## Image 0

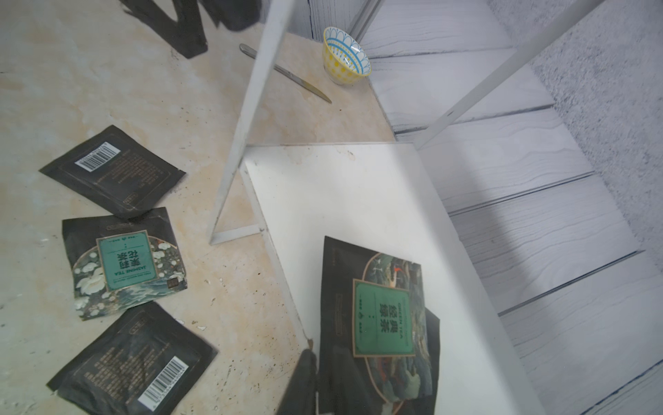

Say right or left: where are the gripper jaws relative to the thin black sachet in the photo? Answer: right
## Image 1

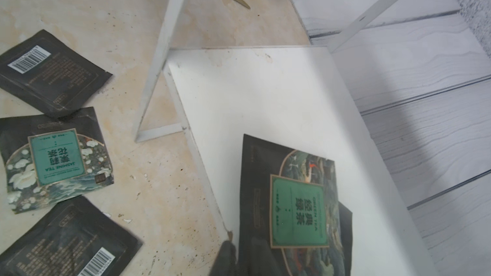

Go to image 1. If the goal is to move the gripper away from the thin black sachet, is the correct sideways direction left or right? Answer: right
